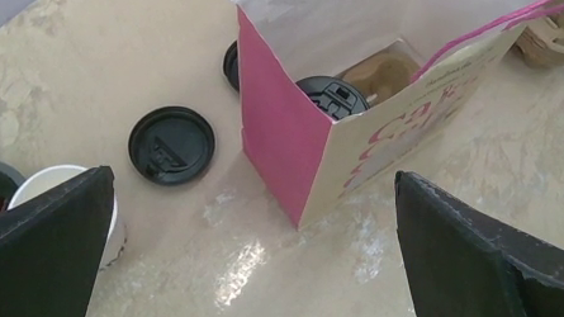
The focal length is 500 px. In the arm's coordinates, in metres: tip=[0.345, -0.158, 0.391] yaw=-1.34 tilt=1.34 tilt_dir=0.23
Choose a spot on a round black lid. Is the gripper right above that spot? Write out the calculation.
Round black lid: pixel (171, 146)
Where the gripper would land: (261, 311)
Error right in the image ≈ -0.101 m
Error up in the image ≈ 0.168 m
Image right, in the arm's axes = (cos(yaw), sin(yaw)) = (cos(-1.34), sin(-1.34)) = (0.229, -0.973)
Image up, in the arm's axes = (-sin(yaw), cos(yaw)) = (0.973, 0.229)
Move = error right · image right + error up · image up = -0.101 · (0.229, -0.973) + 0.168 · (0.973, 0.229) = (0.140, 0.137) m
New position = tip + move = (0.345, -0.158) + (0.140, 0.137) = (0.485, -0.021) m
Length of the move = √(0.140² + 0.137²) = 0.196 m
Lined up (within 0.02 m)? 0.196 ≥ 0.02, so no
